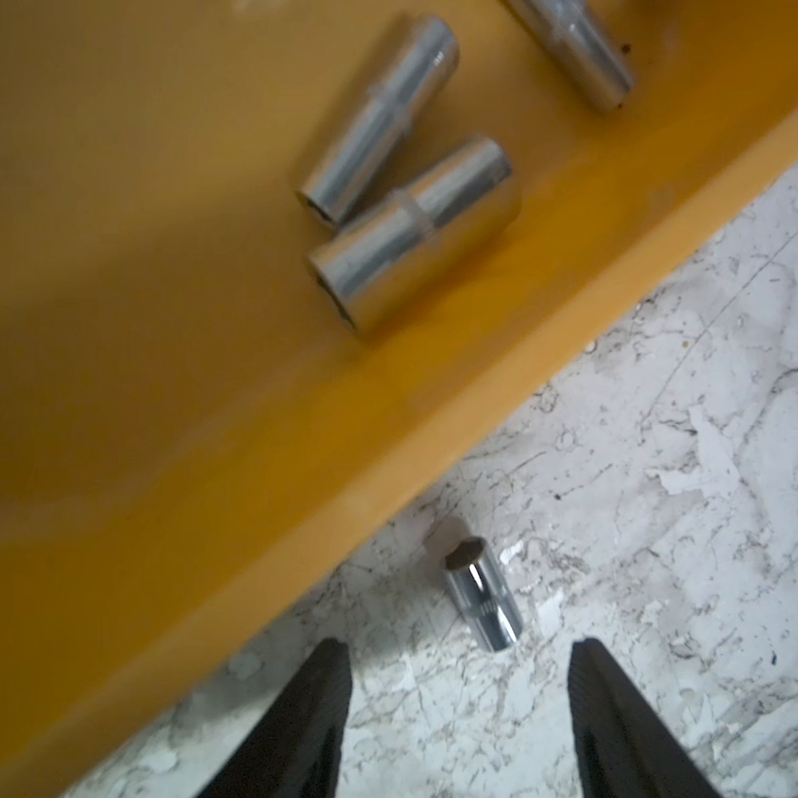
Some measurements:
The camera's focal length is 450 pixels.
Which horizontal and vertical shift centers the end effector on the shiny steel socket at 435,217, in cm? 0.3 centimeters left, then 7.9 centimeters up
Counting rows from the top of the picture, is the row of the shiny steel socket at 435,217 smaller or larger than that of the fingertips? smaller
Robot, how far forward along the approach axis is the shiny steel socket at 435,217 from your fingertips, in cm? roughly 3.1 centimeters
